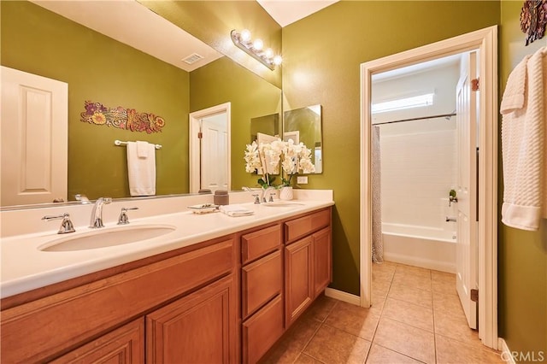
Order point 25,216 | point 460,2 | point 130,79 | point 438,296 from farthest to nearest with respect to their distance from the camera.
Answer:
1. point 438,296
2. point 460,2
3. point 130,79
4. point 25,216

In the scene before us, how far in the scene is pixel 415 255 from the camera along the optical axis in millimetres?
2672

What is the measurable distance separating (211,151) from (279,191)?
2.58 feet

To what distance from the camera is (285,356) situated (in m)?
1.33

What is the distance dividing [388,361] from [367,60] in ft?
6.97

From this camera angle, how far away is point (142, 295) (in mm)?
675

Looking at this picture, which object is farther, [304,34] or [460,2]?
[304,34]

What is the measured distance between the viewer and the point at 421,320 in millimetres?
1655

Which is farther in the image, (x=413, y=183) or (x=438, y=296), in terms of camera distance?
(x=413, y=183)

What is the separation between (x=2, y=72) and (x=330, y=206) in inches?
78.0

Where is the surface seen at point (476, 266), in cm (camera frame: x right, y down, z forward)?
(138, 57, 152)

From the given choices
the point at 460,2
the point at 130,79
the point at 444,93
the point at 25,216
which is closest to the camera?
the point at 25,216

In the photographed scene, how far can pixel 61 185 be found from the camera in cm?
98

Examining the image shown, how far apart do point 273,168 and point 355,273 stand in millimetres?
1143

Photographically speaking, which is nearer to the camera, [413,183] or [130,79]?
[130,79]

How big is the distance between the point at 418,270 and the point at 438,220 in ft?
3.26

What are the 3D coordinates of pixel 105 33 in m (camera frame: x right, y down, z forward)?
(-0.83, -0.74, 1.11)

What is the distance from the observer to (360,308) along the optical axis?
1.83 metres

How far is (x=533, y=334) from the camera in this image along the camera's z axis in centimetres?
106

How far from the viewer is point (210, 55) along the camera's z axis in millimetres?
1611

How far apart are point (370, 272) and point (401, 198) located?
6.53 ft

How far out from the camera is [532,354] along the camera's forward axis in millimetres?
1062

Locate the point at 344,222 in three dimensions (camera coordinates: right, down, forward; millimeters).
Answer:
(617, 355, 1946)
